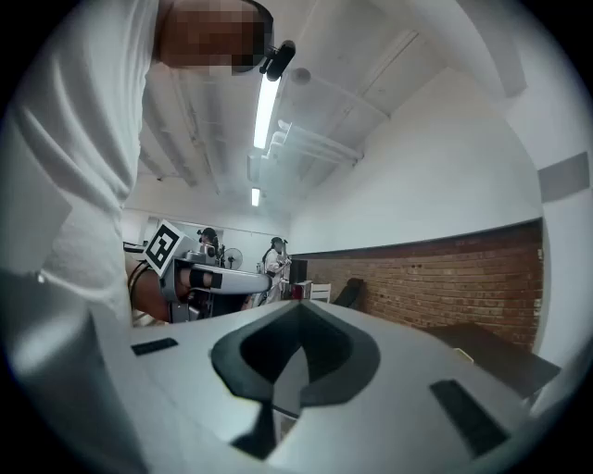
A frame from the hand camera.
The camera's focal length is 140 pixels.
Q1. Tell me if the point at (384, 237) is farther away than the point at (300, 261).
A. Yes
B. No
A1. B

Q2. If I'm looking through this camera, how far away is the point at (245, 230)?
A. 3.27 metres
B. 4.77 metres
C. 2.24 metres
D. 1.54 metres
A2. B

Q3. Give an estimate of the distance between the point at (410, 162) and the point at (245, 230).
A. 4.83 metres
B. 8.78 metres
A3. A

Q4. How far does the camera sit from the point at (331, 230)?
A. 4.36 metres
B. 2.48 metres
A4. B

